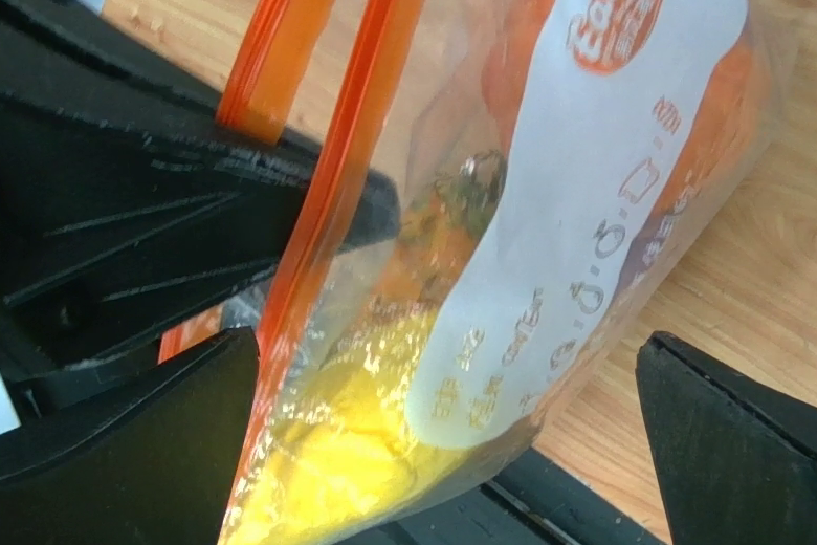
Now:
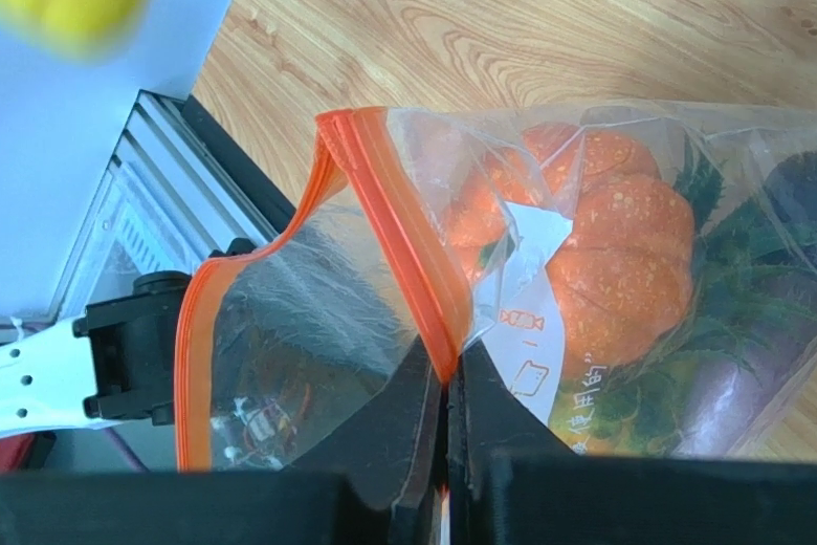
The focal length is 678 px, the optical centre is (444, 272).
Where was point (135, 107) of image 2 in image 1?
hidden
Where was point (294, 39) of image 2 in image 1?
[186, 31]
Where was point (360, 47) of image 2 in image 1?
hidden
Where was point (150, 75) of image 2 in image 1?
hidden
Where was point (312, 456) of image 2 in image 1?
on the gripper
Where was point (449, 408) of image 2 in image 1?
on the gripper
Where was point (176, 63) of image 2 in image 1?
hidden
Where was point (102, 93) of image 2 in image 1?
out of view
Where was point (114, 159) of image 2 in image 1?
out of view
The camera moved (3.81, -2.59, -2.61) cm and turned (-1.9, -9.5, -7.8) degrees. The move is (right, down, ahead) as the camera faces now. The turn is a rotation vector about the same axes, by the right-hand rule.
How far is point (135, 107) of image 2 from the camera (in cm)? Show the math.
Match in image 1: hidden, so can't triangulate
Estimated depth ~ 64.6 cm
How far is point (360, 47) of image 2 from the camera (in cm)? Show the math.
Match in image 1: hidden, so can't triangulate
Estimated depth ~ 47.9 cm
